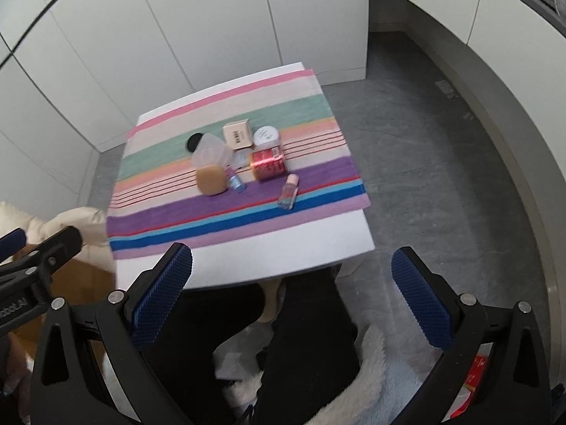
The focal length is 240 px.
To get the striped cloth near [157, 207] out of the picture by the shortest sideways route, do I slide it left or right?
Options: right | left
left

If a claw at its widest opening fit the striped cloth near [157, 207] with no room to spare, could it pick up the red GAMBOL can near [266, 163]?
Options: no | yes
yes

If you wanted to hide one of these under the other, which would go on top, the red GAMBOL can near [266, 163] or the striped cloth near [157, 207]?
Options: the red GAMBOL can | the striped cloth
the striped cloth

